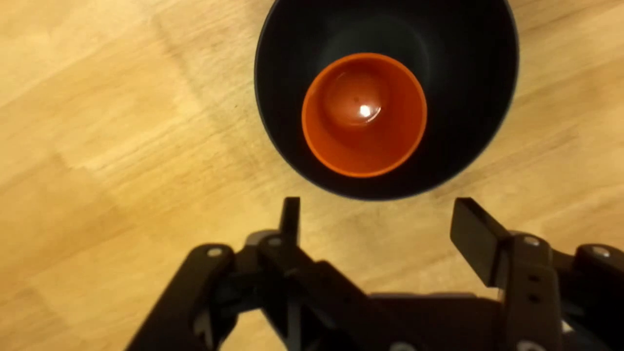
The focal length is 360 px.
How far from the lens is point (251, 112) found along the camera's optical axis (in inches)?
12.57

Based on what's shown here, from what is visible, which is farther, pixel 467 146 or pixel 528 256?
pixel 467 146

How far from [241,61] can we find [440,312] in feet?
0.880

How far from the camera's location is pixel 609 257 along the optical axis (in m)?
0.109

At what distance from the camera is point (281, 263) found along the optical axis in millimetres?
106

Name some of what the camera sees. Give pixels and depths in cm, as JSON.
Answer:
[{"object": "bowl", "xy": [468, 73], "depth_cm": 26.6}, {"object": "cup", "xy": [365, 115], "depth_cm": 29.8}]

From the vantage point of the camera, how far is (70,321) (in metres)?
0.416

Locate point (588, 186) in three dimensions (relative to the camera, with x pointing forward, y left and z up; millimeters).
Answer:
(330, -252, -9)

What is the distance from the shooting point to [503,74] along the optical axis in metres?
0.239

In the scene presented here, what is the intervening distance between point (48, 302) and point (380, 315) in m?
0.470

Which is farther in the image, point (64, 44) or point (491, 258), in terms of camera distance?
point (64, 44)

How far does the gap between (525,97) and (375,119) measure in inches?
5.19

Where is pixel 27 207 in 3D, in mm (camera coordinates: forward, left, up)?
(365, 292, -31)

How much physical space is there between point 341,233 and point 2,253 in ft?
1.197

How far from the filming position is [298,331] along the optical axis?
102 mm

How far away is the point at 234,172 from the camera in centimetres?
34.1

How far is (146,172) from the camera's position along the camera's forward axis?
0.345m

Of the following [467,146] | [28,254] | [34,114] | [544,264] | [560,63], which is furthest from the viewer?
[28,254]
